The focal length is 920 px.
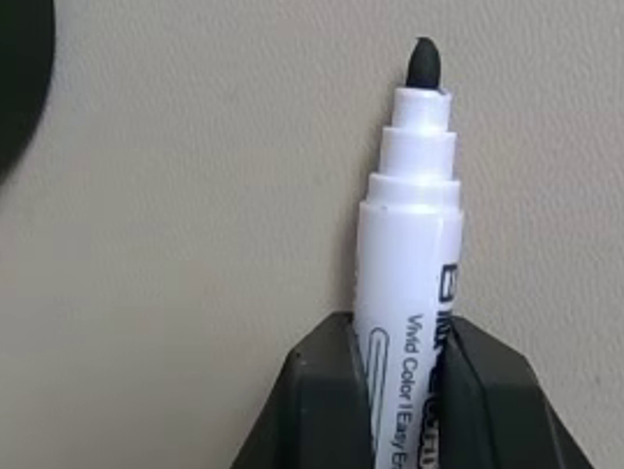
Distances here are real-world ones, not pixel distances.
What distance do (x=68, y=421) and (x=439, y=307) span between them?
64 mm

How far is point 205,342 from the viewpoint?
134 mm

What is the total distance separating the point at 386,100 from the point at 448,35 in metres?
0.011

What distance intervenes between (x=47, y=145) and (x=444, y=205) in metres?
0.060

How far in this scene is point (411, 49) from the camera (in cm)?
12.0

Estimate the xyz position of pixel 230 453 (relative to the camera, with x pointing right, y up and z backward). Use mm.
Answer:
(-12, -33, -136)

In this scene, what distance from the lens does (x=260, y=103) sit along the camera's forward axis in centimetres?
12.6

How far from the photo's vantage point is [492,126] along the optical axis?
0.389 ft

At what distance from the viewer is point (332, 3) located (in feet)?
0.398

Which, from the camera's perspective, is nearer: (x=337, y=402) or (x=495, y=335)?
(x=337, y=402)

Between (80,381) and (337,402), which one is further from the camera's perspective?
(80,381)

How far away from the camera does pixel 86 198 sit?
0.135 m

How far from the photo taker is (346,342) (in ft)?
0.362

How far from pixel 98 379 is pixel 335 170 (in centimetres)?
5.0

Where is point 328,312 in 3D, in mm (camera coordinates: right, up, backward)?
(2, -11, -129)

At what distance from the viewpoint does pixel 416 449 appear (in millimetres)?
115
